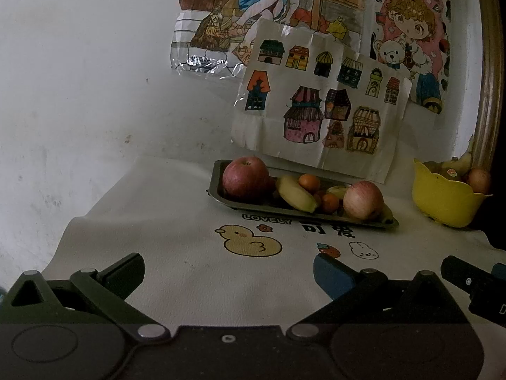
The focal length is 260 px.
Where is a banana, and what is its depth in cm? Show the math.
Pixel: (291, 191)
Edge pixels: (287, 202), (303, 188)
Span in pixels = sqrt((303 - 287)^2 + (202 - 188)^2) = 21 px
Actual span: about 2.9 cm
Depth = focal length * actual span / span in pixels = 260 * 2.9 / 21 = 35.9 cm
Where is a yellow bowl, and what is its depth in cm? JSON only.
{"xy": [448, 201], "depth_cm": 38.2}
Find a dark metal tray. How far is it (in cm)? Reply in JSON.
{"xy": [269, 205], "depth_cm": 36.2}
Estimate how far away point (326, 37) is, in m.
0.433
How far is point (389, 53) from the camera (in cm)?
44.2
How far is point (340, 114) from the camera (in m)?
0.483
